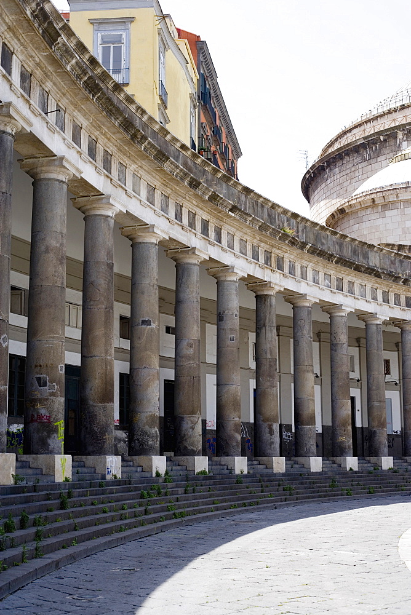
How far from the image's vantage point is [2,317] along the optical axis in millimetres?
14391

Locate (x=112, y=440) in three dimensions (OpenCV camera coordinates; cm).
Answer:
(-232, 332, 1895)

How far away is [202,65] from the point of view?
4856 cm

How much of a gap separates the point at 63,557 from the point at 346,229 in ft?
146

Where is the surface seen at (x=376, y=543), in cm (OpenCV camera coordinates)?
(305, 421, 1355)

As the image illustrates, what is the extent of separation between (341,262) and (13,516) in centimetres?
2304

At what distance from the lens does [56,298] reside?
1683cm

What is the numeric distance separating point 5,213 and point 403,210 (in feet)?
128

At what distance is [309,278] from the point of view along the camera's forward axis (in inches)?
1241

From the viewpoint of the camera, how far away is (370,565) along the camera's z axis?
36.3 feet

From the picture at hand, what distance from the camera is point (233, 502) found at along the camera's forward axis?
20.3m

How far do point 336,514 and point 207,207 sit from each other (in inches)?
424

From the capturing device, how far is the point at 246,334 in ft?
126

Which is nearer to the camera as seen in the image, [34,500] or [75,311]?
[34,500]

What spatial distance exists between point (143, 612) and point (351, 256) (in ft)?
91.0

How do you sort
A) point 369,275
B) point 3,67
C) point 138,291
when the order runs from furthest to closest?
point 369,275 > point 138,291 > point 3,67

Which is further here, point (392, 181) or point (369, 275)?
point (392, 181)

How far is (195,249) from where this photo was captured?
79.9ft

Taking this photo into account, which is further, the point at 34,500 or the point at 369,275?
the point at 369,275

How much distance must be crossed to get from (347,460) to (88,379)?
51.7ft

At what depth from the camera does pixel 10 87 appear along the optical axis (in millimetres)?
15172

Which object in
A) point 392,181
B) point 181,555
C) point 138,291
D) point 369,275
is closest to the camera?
point 181,555

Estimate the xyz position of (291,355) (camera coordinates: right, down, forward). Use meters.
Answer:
(4.63, 2.57, 41.09)
